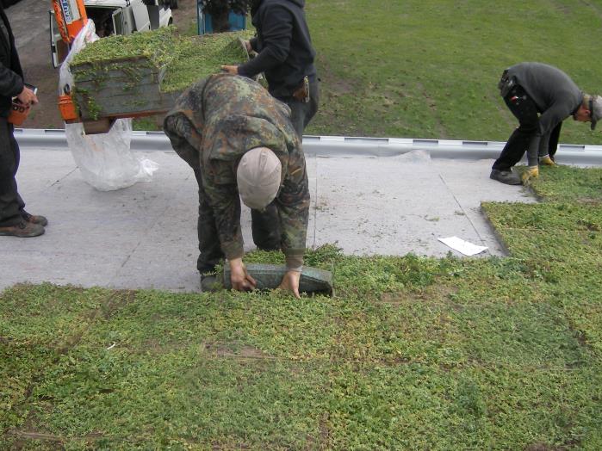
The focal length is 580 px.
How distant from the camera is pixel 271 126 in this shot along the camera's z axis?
268cm

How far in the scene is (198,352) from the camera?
277 centimetres

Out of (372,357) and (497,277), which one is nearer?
(372,357)

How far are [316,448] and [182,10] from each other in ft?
43.0

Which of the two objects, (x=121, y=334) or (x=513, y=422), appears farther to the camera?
(x=121, y=334)

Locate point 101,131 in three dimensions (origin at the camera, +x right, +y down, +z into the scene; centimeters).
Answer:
(-143, -68, 415)

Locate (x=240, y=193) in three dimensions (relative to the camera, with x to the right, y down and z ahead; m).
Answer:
(-0.27, -0.14, 2.56)

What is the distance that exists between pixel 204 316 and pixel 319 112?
6055mm

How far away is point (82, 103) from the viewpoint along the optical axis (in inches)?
160

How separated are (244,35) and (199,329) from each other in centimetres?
298

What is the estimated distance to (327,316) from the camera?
10.1 ft

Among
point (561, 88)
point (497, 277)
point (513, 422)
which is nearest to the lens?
point (513, 422)

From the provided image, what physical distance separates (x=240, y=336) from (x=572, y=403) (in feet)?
5.11

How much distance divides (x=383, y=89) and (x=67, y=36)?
18.7ft

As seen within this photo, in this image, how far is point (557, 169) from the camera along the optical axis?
5.54 m

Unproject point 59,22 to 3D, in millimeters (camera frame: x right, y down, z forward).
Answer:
(-2015, -1695, 4849)

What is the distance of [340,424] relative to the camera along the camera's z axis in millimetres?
2381

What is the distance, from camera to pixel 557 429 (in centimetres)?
239

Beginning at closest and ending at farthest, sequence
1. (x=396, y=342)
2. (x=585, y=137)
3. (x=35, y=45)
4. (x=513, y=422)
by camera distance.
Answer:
(x=513, y=422)
(x=396, y=342)
(x=585, y=137)
(x=35, y=45)

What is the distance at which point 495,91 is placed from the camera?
955 cm

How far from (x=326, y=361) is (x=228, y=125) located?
1.20m

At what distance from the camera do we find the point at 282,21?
12.5 ft
